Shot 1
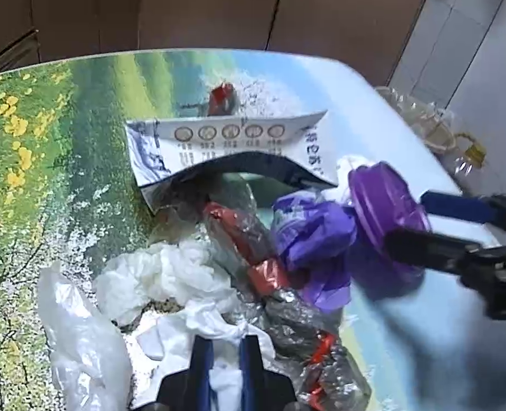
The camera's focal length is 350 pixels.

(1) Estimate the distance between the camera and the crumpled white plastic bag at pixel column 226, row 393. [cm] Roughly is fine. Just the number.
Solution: 10
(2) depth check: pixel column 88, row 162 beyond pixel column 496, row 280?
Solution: Yes
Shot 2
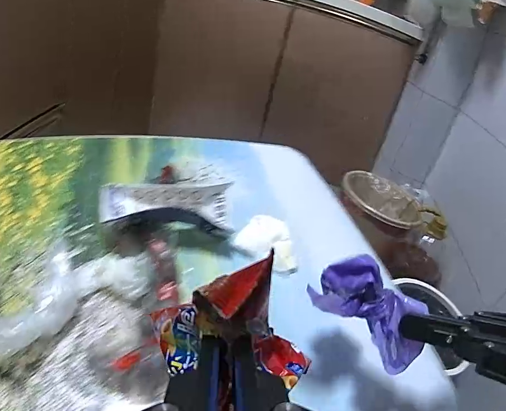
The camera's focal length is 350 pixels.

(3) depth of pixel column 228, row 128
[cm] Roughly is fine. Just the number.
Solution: 130
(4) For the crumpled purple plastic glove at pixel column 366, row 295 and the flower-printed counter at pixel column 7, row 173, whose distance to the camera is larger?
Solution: flower-printed counter
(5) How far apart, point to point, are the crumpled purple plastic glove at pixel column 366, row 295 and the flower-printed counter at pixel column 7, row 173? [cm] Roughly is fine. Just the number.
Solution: 44
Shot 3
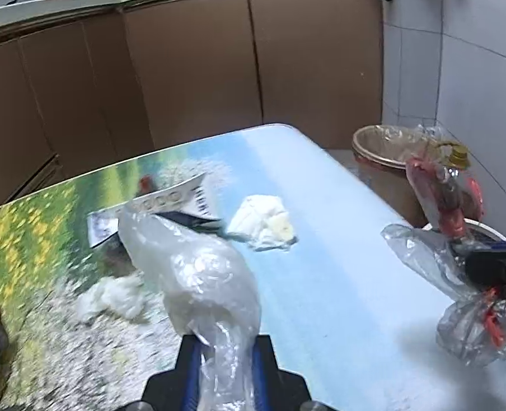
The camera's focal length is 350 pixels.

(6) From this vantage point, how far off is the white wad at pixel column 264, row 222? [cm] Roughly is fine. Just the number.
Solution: 33
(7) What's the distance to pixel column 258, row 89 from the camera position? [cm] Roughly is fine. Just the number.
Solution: 120
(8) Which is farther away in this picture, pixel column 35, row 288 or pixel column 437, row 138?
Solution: pixel column 437, row 138
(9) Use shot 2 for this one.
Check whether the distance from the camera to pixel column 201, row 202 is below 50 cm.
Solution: Yes
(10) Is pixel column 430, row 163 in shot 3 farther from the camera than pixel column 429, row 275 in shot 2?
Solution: No
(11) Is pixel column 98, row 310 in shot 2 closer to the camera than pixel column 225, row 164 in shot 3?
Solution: Yes
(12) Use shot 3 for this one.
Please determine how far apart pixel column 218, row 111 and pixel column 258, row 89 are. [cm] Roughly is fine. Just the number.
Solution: 17
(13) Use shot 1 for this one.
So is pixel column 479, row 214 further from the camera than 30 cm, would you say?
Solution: No
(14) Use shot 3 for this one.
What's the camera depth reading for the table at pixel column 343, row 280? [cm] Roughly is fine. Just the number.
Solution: 28
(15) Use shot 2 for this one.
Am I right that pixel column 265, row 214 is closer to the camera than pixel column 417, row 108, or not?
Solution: Yes
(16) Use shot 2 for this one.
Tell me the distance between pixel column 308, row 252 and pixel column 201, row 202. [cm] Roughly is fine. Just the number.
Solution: 13
